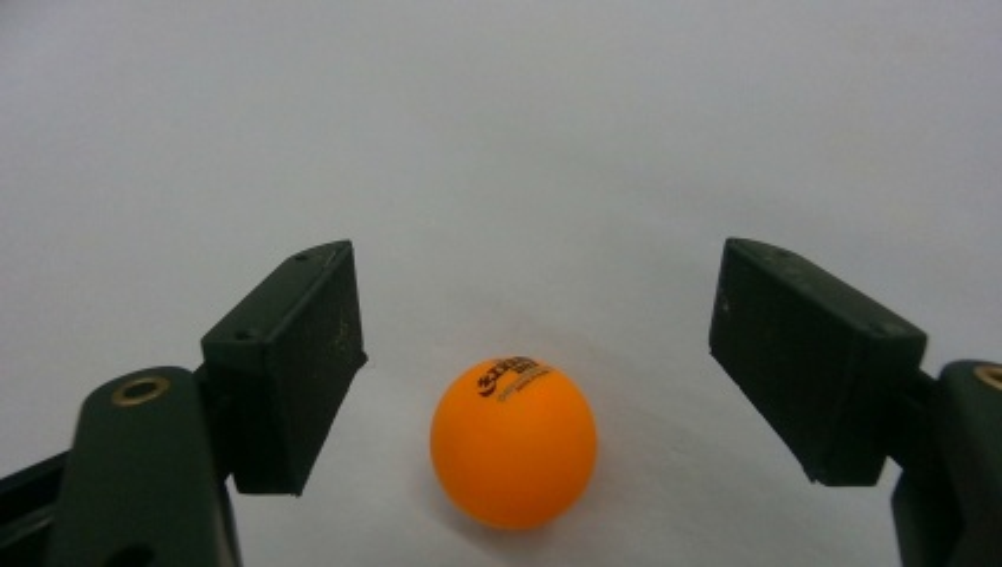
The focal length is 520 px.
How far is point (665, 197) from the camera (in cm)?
17.9
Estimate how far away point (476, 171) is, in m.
0.194
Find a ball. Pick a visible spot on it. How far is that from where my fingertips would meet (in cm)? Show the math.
Where the fingertips would meet: pixel (540, 313), depth: about 11.2 cm
Ball: pixel (513, 440), depth: about 11.5 cm
Forward = object depth - fingertip depth = 11.5 - 11.2 = 0.3 cm
Right of the fingertips: about -0.6 cm
Down from the fingertips: about 2.9 cm
Straight-line distance = sqrt(forward^2 + right^2 + down^2) = sqrt(0.3^2 + (-0.6)^2 + 2.9^2) = 3.0 cm
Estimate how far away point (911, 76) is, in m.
0.193
